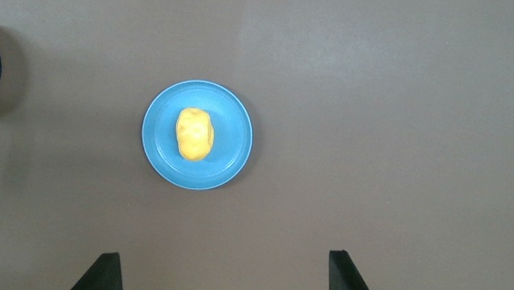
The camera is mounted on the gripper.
**How long is the potato in reality? Round it.**
I'd put the potato at 9 cm.

**What gripper opening do I need for the potato? Round it.**
6 cm

**The plate is how far from the camera? Round it.**
65 cm.

**dist the potato seen at x=194, y=134 to the plate seen at x=233, y=137? Round it.**
About 8 cm apart.

